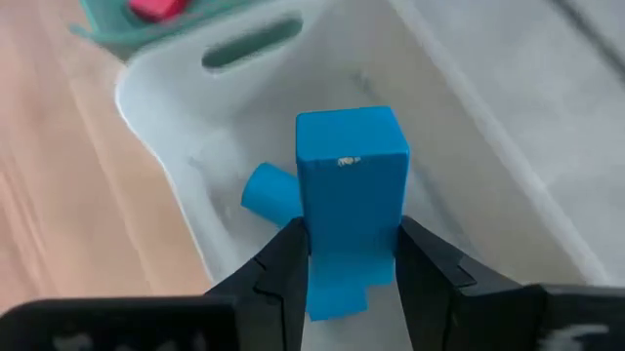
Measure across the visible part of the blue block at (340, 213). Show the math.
Physical span: about 2.8 cm
Edge pixels: (303, 216), (402, 209)
Apparent span = sqrt((402 - 303)^2 + (216 - 209)^2) = 99 px
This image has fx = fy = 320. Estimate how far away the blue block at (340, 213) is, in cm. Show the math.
Depth = focal length * physical span / apparent span = 320 * 2.8 / 99 = 9.1 cm
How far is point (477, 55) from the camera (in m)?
0.246
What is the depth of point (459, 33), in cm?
25.1
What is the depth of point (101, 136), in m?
0.221
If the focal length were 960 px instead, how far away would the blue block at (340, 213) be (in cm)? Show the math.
Depth = focal length * physical span / apparent span = 960 * 2.8 / 99 = 27.2 cm
